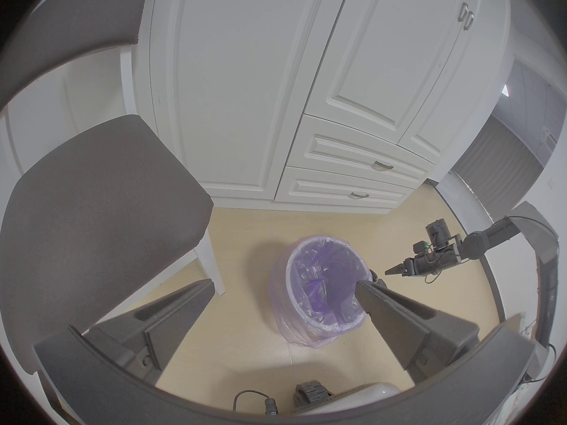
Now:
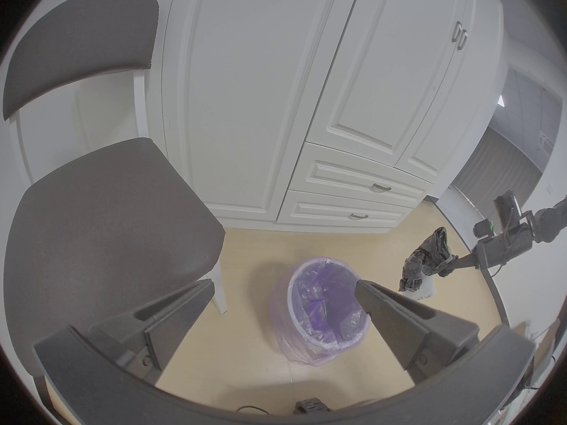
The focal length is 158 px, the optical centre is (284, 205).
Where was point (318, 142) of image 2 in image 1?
[318, 115]
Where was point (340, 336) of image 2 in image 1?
[340, 318]
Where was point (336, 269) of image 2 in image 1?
[336, 247]
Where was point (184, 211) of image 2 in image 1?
[168, 182]
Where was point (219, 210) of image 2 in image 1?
[215, 189]
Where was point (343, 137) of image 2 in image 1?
[344, 110]
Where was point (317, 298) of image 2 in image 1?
[317, 278]
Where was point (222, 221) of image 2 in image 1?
[215, 200]
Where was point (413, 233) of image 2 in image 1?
[413, 215]
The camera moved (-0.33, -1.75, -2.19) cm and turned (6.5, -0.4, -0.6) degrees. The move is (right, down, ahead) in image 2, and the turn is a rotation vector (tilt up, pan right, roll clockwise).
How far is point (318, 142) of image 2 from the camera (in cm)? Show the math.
In image 1: (318, 115)
Lens distortion: too large to triangulate
Depth ~ 44.6 cm
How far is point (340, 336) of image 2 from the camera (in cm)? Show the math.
In image 1: (340, 318)
Lens distortion: too large to triangulate
Depth ~ 27.7 cm
